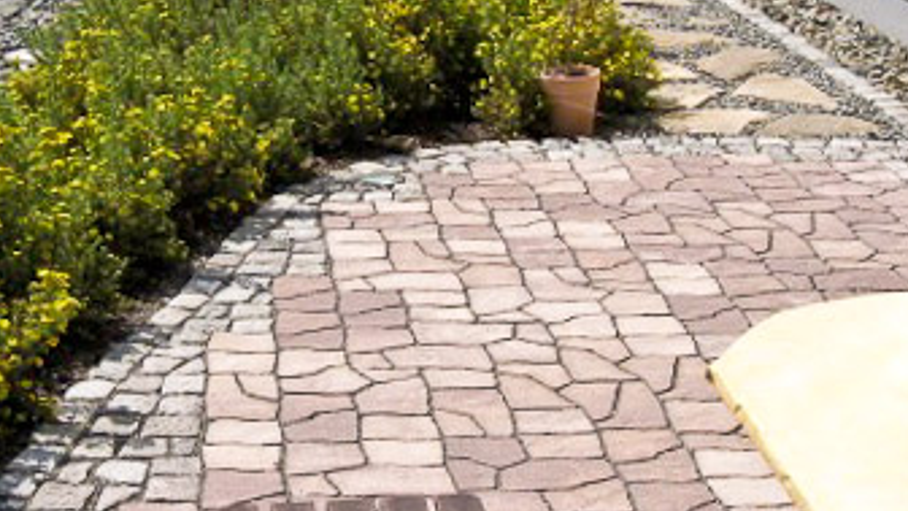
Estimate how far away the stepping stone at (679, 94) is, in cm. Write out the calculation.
Edge pixels: (650, 93), (717, 93)
True size ≈ 31.8 cm
Apparent size = 717 − 650 = 67 px
Focal length ≈ 1740 px
Distance = focal length × true size / apparent size = 1740 × 31.8 / 67 = 825.9 cm
